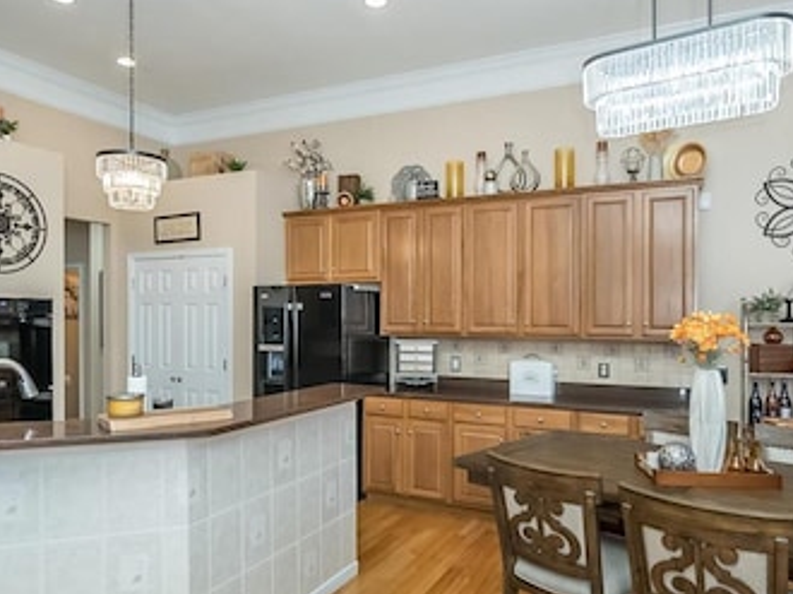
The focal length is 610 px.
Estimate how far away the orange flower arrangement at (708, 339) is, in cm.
217.6
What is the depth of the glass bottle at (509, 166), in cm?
470.7
